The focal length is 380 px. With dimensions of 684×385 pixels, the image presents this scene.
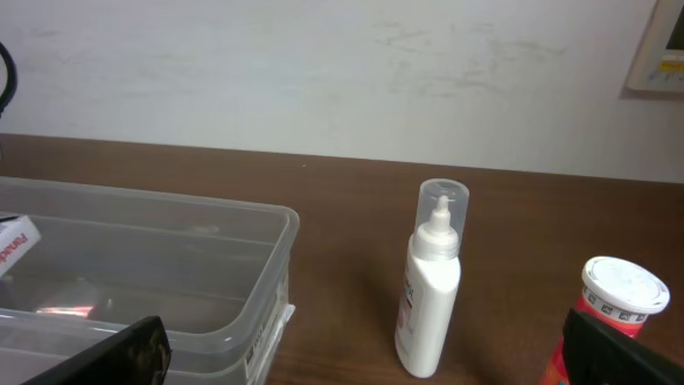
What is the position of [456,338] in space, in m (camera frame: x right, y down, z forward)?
(0.095, 0.121, 0.307)

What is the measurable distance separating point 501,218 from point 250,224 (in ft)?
1.09

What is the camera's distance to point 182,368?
19.8cm

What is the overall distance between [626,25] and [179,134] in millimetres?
690

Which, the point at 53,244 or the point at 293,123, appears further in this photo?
the point at 293,123

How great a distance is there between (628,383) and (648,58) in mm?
624

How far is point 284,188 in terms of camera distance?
53.5cm

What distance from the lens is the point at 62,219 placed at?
1.042 feet

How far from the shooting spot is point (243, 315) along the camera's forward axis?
0.20 meters

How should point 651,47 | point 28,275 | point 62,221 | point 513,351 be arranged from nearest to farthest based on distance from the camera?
point 513,351, point 62,221, point 28,275, point 651,47

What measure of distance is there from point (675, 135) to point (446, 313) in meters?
0.56

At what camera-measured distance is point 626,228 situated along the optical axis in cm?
47.0

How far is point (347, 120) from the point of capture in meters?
0.61

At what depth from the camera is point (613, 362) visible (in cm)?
7.0

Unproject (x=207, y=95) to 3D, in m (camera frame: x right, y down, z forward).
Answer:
(-0.216, -0.156, 0.614)

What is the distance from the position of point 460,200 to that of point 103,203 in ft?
0.90

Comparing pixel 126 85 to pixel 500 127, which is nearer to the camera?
pixel 500 127

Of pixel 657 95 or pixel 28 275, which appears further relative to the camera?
pixel 657 95

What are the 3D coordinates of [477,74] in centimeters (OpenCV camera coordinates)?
(20.0, -17.4, 55.2)

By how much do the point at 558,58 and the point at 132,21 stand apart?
62.5 centimetres

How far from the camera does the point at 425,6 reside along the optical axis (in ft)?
1.70

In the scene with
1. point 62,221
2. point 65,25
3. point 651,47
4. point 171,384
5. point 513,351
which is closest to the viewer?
point 171,384

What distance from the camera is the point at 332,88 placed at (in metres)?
0.59
